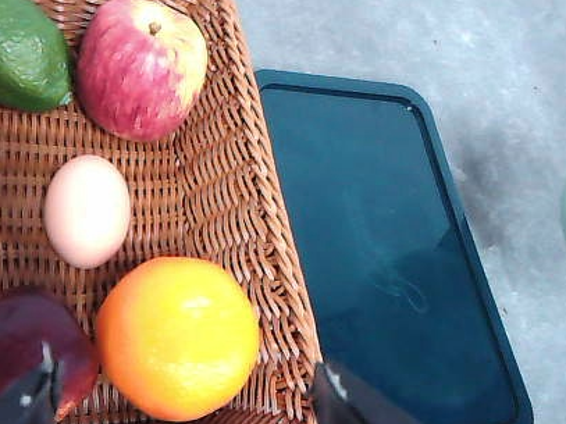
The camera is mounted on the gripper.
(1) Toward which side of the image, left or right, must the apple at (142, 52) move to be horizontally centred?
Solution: right
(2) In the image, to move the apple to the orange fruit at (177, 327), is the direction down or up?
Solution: down
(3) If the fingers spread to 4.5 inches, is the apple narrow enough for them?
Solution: Yep.
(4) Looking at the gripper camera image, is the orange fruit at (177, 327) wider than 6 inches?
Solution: Nope.
